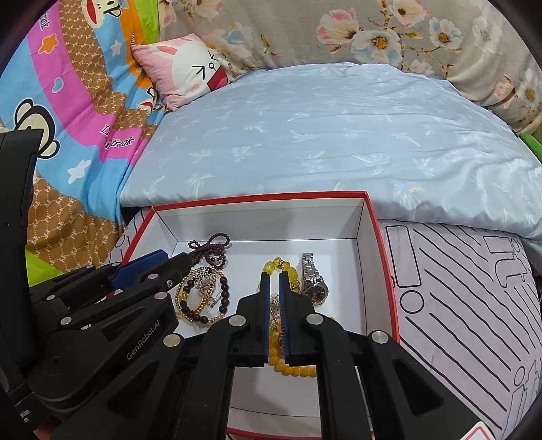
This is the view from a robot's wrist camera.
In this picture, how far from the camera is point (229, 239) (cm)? 22.7
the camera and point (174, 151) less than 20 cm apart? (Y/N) N
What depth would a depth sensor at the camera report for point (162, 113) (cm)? 55.6
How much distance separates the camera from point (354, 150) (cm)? 26.3
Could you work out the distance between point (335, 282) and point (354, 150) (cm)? 18.5
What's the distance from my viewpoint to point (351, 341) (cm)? 6.8
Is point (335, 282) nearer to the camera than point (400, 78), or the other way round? point (335, 282)
